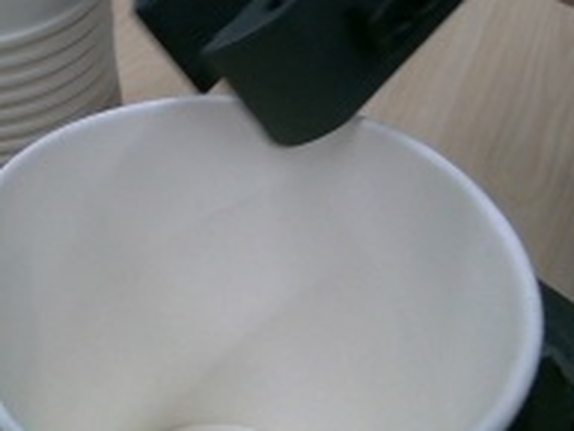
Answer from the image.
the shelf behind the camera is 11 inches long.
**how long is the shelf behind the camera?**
11 inches

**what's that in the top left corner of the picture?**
a stack of nested cups

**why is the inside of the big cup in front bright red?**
it isn't red, the inside of that cup is plain white.

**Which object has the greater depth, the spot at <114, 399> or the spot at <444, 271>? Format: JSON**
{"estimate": "spot at <114, 399>"}

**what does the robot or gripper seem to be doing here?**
it seems to be handling paper cups, perhaps picking one up or stacking them.

